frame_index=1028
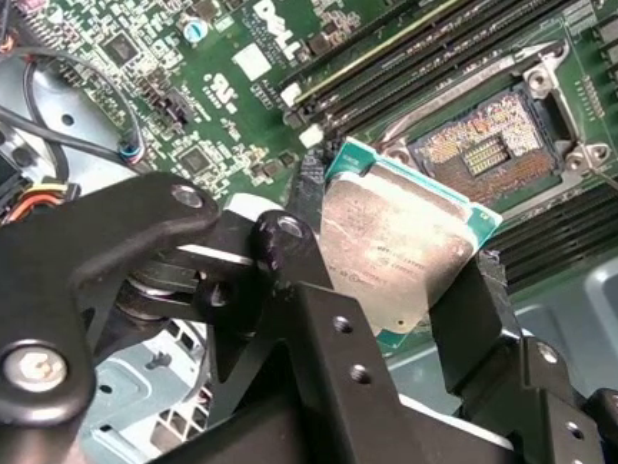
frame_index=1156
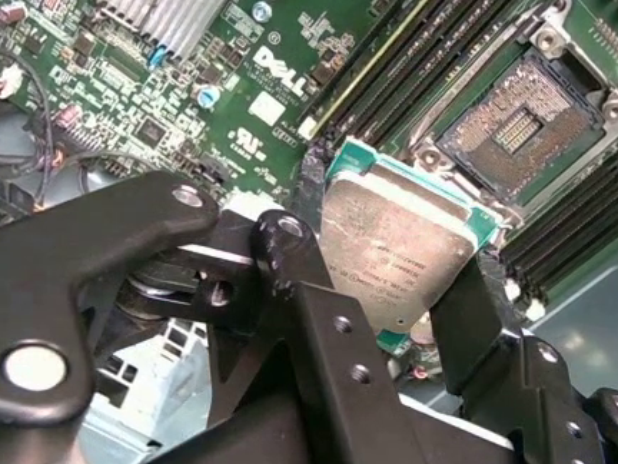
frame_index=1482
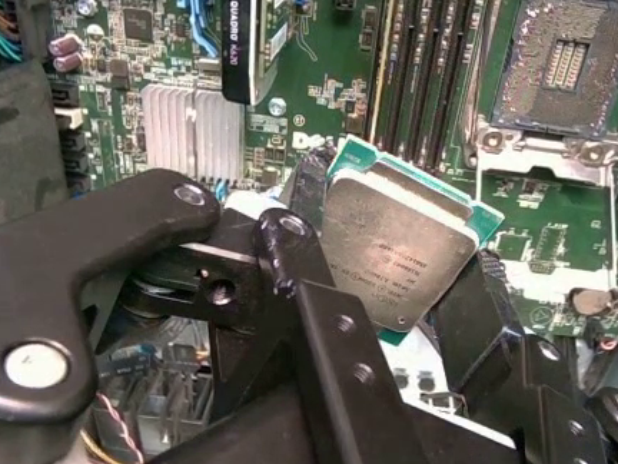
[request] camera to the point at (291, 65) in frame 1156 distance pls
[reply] 25.7 centimeters
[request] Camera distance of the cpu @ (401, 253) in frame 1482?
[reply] 14.4 centimeters
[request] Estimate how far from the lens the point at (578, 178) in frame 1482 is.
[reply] 24.5 centimeters
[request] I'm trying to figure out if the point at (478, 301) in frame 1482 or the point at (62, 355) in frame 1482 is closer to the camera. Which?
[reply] the point at (62, 355) in frame 1482
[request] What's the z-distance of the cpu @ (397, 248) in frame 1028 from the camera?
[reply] 14.5 centimeters
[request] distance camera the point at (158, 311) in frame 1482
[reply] 10.7 centimeters
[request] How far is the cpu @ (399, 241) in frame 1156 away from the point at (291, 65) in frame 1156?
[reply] 13.8 centimeters
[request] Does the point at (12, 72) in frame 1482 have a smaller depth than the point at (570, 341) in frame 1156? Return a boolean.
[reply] true
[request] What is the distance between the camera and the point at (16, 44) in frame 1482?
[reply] 23.8 centimeters
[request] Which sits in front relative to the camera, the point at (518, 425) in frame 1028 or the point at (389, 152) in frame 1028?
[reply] the point at (518, 425) in frame 1028
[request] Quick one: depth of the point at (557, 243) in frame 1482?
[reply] 27.8 centimeters
